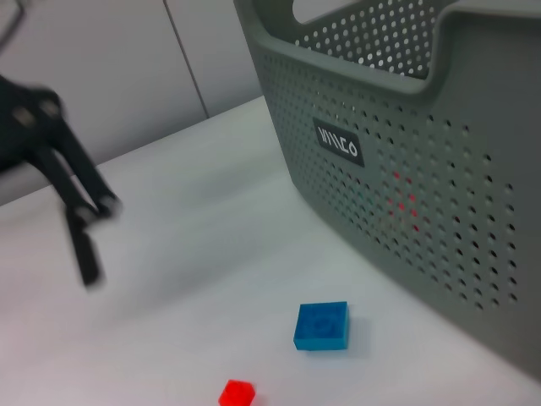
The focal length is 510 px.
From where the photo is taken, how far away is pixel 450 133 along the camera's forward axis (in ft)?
0.71

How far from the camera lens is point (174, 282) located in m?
0.42

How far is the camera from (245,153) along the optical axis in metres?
0.57

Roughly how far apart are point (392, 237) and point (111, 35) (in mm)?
471

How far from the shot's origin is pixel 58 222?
1.843 ft

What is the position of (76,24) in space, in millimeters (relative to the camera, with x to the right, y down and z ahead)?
(-233, -212, 605)

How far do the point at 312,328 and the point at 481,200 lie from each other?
0.14 metres

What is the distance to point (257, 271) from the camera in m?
0.40

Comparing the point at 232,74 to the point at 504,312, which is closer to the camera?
the point at 504,312

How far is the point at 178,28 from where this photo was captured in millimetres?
648

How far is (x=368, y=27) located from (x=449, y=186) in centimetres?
28.6

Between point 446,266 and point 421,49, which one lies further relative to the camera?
point 421,49

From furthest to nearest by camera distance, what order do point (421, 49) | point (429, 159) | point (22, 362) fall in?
point (421, 49)
point (22, 362)
point (429, 159)

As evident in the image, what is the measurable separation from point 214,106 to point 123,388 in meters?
0.45

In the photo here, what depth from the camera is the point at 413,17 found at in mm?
489

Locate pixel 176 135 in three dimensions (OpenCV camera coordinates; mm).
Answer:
(-131, -92, 676)

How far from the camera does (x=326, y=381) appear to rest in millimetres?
299

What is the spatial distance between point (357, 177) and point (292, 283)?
0.343ft

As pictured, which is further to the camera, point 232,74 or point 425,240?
point 232,74

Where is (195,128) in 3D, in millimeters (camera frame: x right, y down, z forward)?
(-106, -103, 679)

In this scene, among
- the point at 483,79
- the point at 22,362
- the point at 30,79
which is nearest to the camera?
the point at 483,79

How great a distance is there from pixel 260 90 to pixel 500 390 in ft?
1.79

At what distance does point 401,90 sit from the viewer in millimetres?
218
